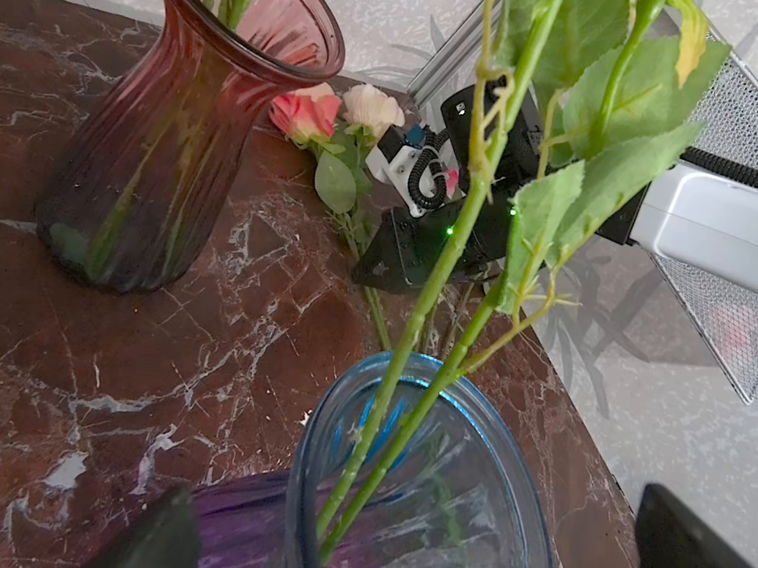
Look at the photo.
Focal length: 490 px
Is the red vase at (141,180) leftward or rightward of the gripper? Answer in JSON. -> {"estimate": "left"}
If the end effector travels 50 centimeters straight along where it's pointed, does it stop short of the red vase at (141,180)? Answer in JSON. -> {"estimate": false}
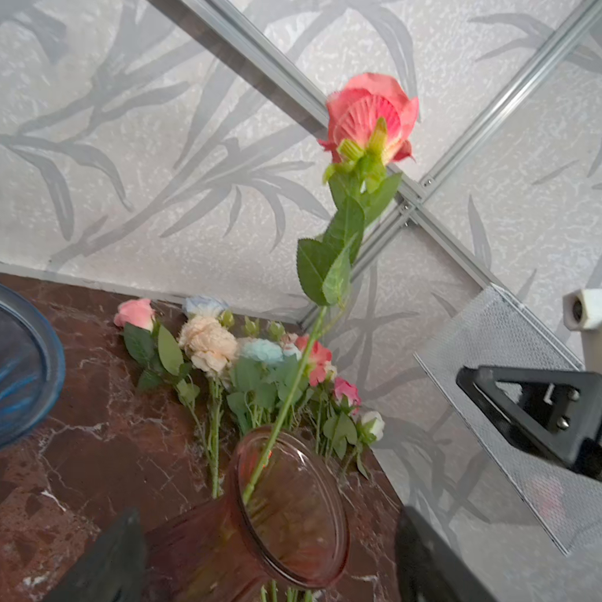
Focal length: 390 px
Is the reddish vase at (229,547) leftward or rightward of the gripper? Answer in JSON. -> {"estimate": "left"}
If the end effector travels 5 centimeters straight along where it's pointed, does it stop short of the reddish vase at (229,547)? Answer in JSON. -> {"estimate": true}
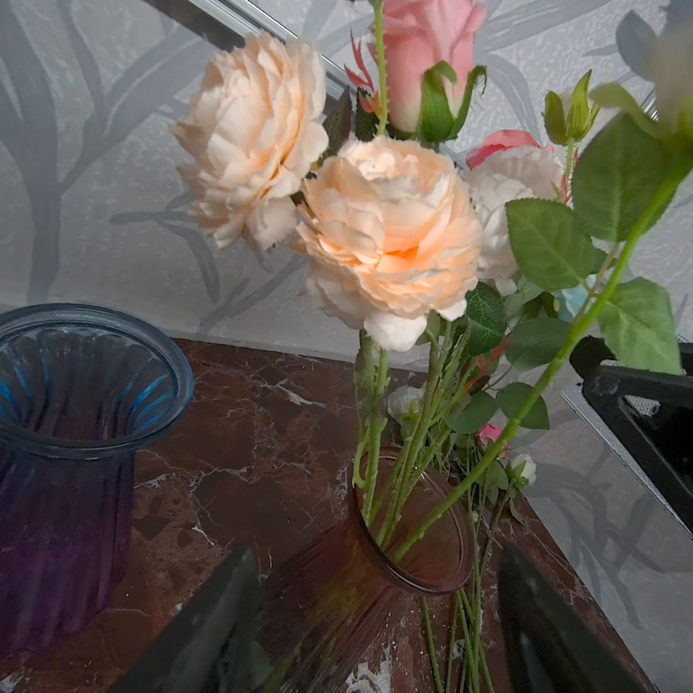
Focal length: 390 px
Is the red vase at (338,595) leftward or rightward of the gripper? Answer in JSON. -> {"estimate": "left"}
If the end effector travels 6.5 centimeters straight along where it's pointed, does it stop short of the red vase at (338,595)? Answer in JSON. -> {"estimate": true}
